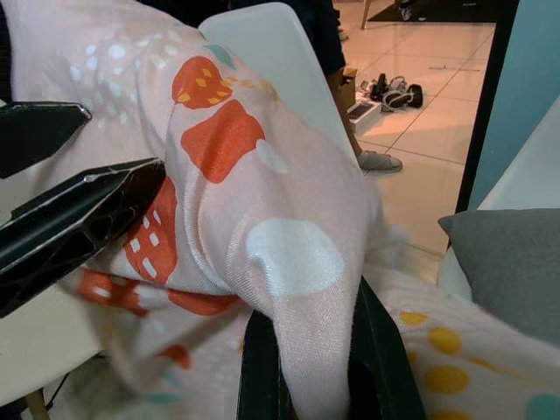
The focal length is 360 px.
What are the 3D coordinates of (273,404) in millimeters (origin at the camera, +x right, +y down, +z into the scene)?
(-1, 35, 62)

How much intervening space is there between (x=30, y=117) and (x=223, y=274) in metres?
0.132

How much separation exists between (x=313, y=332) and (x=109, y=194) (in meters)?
0.080

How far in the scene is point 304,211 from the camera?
0.241 ft

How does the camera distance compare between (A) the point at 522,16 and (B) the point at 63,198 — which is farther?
(A) the point at 522,16

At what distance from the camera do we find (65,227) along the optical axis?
0.332ft

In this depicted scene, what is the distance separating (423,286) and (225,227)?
77mm

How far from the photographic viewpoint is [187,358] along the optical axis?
5.26 inches

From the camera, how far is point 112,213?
0.369ft

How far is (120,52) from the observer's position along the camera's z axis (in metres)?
0.145

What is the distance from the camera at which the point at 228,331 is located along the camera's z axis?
0.121 m

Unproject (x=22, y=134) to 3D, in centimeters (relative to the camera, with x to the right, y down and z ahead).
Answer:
(-11.1, -3.1, 15.2)

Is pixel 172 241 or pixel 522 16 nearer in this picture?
pixel 172 241

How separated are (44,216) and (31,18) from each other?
0.128 meters

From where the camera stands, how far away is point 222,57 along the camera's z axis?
134mm

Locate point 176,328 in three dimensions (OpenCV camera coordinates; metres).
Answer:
(-0.038, 0.045, 0.130)

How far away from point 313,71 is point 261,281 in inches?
32.76

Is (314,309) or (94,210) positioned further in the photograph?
(94,210)

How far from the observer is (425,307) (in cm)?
10.9

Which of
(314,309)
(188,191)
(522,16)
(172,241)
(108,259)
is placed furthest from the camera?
(522,16)

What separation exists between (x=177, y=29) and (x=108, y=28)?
33mm

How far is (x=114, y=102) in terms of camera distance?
0.145m

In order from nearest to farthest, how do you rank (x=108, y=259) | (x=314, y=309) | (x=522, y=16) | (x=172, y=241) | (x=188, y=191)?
(x=314, y=309)
(x=188, y=191)
(x=172, y=241)
(x=108, y=259)
(x=522, y=16)
